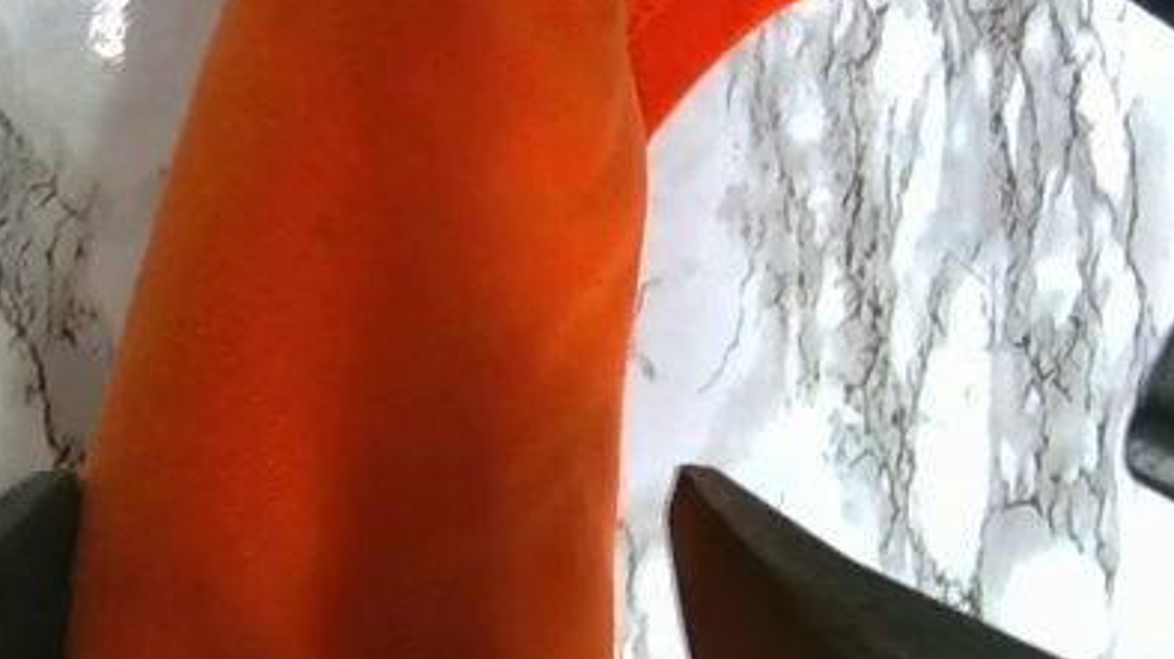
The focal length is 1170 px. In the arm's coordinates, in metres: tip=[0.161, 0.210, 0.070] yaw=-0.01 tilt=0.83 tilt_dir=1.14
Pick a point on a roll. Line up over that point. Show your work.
Roll: at (379, 368)
Going straight down, the gripper lands at: (371, 497)
Gap right in the image ≈ -0.002 m
Gap up in the image ≈ 0.018 m
Image right, in the arm's axes = (cos(yaw), sin(yaw)) = (cos(-0.01), sin(-0.01)) = (1.000, -0.010)
Image up, in the arm's axes = (-sin(yaw), cos(yaw)) = (0.010, 1.000)
Move = gap right * image right + gap up * image up = -0.002 * (1.000, -0.010) + 0.018 * (0.010, 1.000) = (-0.002, 0.018) m
Target = tip + move = (0.161, 0.210) + (-0.002, 0.018) = (0.159, 0.228) m
Length of the move = sqrt((-0.002)^2 + 0.018^2) = 0.018 m
Lined up to begin with (within 0.02 m)? 0.018 < 0.02, so yes
